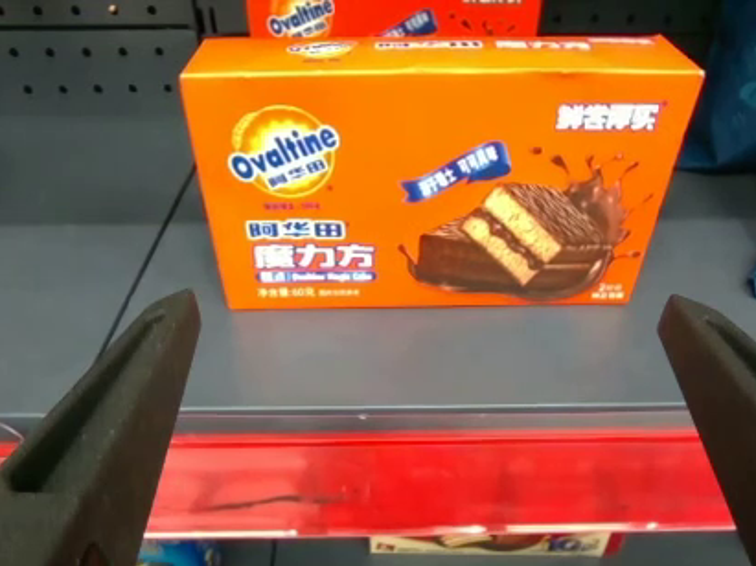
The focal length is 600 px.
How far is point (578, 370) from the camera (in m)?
0.246
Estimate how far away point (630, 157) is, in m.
0.231
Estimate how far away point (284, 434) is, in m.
0.228
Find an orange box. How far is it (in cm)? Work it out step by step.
Position in the image: (436, 171)
Edge pixels: (199, 173), (670, 171)
Size in pixels = sqrt((670 - 199)^2 + (173 - 171)^2) = 471 px
Physical size ≈ 18.3 cm
Depth = focal length * physical size / size in pixels = 600 * 18.3 / 471 = 23.3 cm
